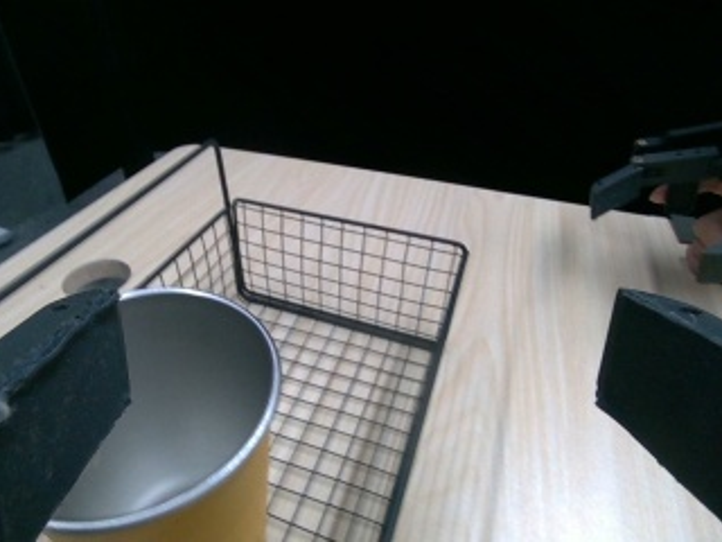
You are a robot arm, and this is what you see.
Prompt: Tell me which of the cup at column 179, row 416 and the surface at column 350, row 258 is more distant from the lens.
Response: The surface at column 350, row 258

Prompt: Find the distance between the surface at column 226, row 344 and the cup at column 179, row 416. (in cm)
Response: 4.7cm

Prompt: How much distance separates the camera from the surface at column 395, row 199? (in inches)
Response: 18.5in

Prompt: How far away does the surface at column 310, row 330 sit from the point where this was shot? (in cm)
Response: 32.2cm

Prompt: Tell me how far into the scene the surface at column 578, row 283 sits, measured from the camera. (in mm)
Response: 379mm

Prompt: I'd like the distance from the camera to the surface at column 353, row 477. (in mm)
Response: 243mm

